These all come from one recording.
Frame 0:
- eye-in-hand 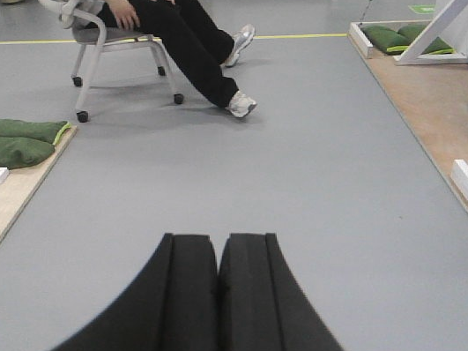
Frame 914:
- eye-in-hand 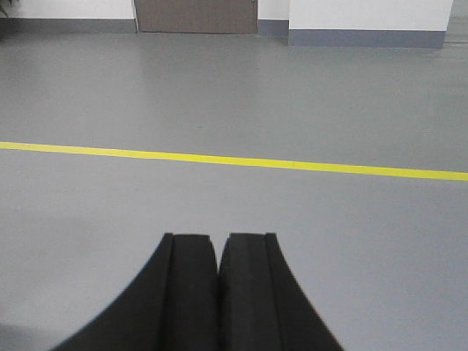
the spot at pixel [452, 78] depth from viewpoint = 2.35 m
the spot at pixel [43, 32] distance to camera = 3.43 m
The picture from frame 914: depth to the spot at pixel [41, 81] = 2.58 m
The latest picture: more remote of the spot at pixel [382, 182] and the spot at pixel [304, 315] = the spot at pixel [382, 182]
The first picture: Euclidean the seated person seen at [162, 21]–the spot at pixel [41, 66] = 1.34 m
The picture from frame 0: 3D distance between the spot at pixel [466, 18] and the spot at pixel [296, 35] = 1.11 m
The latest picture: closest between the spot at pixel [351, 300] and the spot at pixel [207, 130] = the spot at pixel [351, 300]
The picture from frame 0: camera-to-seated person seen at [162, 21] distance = 1.92 m
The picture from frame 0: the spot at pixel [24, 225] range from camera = 1.49 m
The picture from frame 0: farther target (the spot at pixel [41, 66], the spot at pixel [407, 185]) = the spot at pixel [41, 66]
